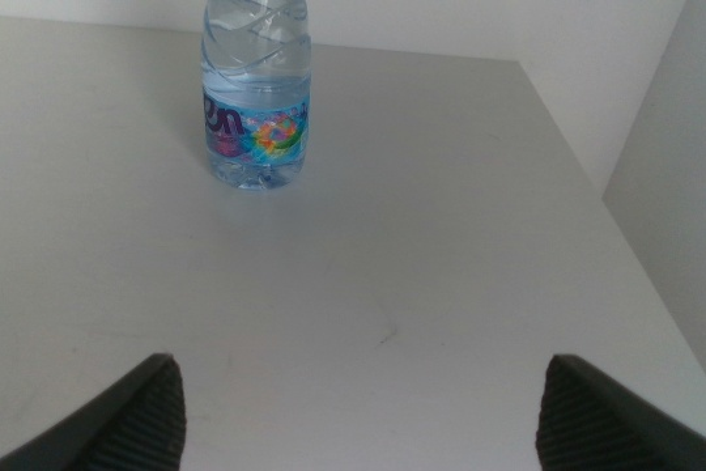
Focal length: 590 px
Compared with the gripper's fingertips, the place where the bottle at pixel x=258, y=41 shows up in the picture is higher.
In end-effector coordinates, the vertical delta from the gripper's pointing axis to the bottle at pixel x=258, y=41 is 6.1 cm up.
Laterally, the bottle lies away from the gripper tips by 4.9 cm left.
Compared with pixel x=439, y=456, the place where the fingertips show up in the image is higher.
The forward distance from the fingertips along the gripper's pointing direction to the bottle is 23.9 cm.
